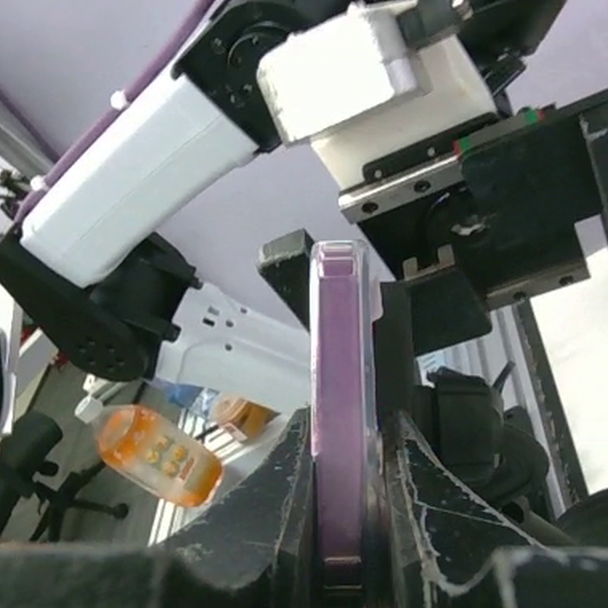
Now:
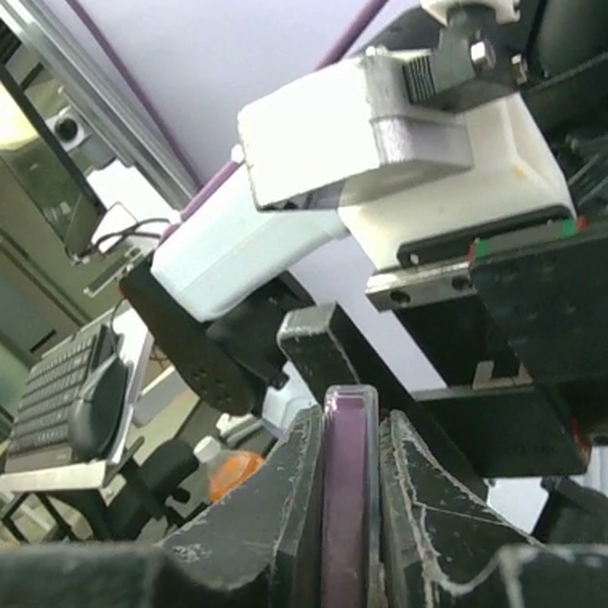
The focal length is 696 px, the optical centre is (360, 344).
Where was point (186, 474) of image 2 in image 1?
[51, 445]
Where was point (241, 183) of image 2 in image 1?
[122, 131]
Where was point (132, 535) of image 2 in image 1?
[2, 521]
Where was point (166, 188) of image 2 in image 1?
[1, 144]
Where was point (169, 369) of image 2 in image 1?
[35, 335]
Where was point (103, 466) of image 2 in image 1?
out of view
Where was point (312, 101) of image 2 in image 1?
moved
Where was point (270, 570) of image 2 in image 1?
on the gripper
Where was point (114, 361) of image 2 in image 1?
out of view
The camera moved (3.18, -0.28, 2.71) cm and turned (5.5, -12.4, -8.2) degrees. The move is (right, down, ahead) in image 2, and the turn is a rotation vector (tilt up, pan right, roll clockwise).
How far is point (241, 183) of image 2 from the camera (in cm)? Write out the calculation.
In image 1: (122, 131)
Lens distortion: small
Without the rotation = (122, 131) rotated by (-5.5, 12.4, 8.2) degrees = (310, 191)
Parallax in x = 310 − 241 = 69 px
Pixels from centre = 310 − 360 = -50 px
Depth = (focal length × move right − pixels from centre × move ahead) ÷ parallax = (696 × 3.18 − (-50) × 2.71) ÷ 69 = (2213.28 − (-135.5)) ÷ 69 = 2348.78 ÷ 69 = 34.0 cm
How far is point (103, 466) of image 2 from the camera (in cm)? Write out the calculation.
In image 1: out of view, so can't triangulate
Estimated depth ≈ 58.9 cm
